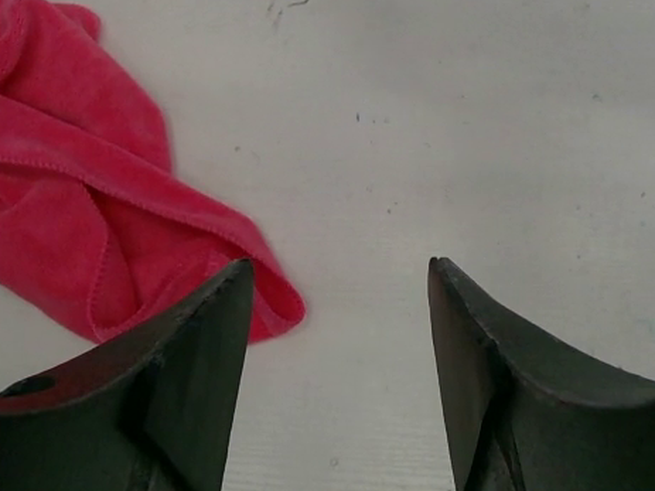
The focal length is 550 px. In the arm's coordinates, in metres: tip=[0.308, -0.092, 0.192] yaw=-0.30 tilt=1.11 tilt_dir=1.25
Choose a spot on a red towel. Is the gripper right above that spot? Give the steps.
Red towel: at (57, 184)
Where the gripper would land: (345, 300)
Error right in the picture ≈ -0.154 m
Error up in the picture ≈ 0.059 m
Picture right, in the arm's axes = (cos(yaw), sin(yaw)) = (cos(-0.30), sin(-0.30)) = (0.955, -0.296)
Picture up, in the arm's axes = (-sin(yaw), cos(yaw)) = (0.296, 0.955)
Move = error right · picture right + error up · picture up = -0.154 · (0.955, -0.296) + 0.059 · (0.296, 0.955) = (-0.130, 0.102) m
New position = tip + move = (0.308, -0.092) + (-0.130, 0.102) = (0.178, 0.010) m
Distance to move = √((-0.130)² + 0.102²) = 0.165 m
Lined up (within 0.02 m)? 0.165 ≥ 0.02, so no
